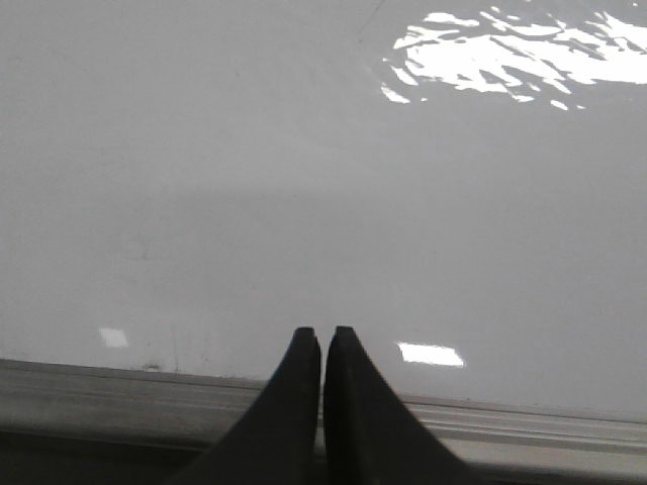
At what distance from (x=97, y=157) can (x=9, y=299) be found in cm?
5.6

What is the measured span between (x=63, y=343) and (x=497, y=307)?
0.14m

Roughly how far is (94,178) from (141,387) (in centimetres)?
7.3

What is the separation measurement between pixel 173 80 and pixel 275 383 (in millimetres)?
127

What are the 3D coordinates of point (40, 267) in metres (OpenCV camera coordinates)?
(-0.095, 0.016, 0.168)

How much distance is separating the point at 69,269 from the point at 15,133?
5.4 centimetres

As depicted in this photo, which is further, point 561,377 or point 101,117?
point 101,117

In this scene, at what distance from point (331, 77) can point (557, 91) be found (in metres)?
0.07

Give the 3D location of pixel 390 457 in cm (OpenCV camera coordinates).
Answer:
(0.9, 3.1, 6.6)

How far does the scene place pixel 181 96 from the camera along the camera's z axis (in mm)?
176

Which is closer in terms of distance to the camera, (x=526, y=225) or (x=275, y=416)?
(x=275, y=416)

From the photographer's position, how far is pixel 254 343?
159 mm

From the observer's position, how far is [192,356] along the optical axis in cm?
16.0

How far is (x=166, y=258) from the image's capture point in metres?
0.17

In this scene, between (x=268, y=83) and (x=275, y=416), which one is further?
(x=268, y=83)

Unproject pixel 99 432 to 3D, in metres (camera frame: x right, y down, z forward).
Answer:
(-0.066, 0.063, 0.147)

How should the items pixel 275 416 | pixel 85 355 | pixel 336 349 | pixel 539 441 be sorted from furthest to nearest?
pixel 85 355
pixel 539 441
pixel 336 349
pixel 275 416

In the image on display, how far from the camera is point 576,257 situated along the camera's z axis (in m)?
0.15

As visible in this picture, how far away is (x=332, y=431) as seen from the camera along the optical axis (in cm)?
9.5

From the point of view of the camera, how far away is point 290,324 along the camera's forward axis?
0.16m

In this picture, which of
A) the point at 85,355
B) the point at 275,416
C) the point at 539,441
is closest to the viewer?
the point at 275,416

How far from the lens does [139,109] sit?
6.94 inches

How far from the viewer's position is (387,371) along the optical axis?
0.505ft
